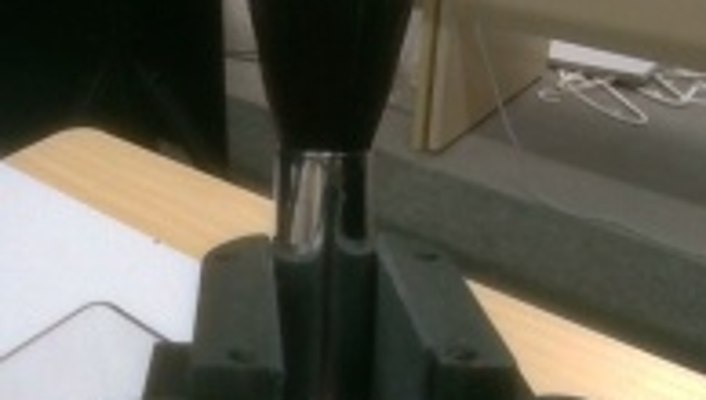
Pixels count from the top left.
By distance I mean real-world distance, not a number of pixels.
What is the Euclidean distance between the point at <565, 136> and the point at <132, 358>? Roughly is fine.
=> I get 1.9 m.
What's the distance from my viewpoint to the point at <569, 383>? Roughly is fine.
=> Close to 0.4 m.
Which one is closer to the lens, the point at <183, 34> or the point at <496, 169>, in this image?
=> Closer: the point at <183, 34>
